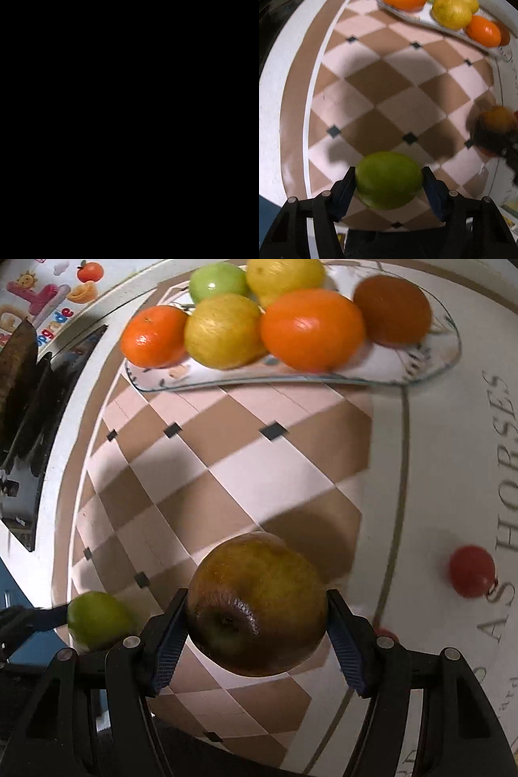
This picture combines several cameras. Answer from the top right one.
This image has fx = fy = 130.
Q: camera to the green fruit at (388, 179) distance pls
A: 92 mm
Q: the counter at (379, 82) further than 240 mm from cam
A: no
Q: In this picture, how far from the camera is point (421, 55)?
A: 124 mm
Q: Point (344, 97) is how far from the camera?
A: 119 mm
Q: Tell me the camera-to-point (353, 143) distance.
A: 120 mm
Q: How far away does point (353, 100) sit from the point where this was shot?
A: 120 mm
